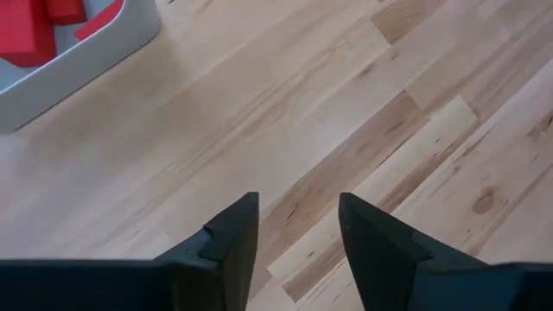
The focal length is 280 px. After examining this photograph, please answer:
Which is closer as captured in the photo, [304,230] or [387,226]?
[387,226]

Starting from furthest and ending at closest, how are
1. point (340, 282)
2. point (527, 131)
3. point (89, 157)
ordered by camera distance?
point (527, 131) > point (340, 282) > point (89, 157)

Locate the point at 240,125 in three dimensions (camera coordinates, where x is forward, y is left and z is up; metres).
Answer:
(0.262, 0.035, 0.030)

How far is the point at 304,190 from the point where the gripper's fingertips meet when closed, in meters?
0.16

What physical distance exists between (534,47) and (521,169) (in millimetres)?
145

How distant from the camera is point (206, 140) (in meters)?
0.26

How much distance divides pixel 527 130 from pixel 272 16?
1.015 feet

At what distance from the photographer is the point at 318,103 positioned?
27.6 cm

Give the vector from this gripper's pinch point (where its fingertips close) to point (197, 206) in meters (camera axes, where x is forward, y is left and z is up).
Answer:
(0.142, 0.083, -0.025)

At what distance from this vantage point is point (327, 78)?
27.9 cm

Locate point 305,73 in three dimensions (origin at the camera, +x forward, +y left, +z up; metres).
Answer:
(0.275, -0.027, 0.083)

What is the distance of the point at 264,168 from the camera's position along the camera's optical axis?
0.863 feet

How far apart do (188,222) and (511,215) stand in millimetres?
339

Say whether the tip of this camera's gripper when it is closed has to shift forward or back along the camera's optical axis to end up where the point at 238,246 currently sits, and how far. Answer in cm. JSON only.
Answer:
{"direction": "back", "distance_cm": 4.3}

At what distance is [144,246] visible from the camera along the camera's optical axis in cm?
24.2

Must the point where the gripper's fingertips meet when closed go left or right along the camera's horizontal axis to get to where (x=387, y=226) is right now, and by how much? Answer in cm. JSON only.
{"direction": "right", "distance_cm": 2.0}

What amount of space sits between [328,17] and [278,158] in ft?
0.50

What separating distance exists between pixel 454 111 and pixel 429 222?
4.84 inches

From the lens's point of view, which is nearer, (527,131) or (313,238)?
(313,238)

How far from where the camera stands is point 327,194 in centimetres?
27.1

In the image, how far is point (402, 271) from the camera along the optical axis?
0.07 m

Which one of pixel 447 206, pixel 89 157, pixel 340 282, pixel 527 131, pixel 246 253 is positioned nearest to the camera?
pixel 246 253

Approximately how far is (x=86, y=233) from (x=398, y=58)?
1.117 feet

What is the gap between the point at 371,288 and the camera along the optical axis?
0.08 m

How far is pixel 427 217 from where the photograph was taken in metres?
0.29

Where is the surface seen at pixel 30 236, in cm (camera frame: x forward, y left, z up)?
(22.9, 20.5, -6.5)

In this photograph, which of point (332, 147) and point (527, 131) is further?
point (527, 131)
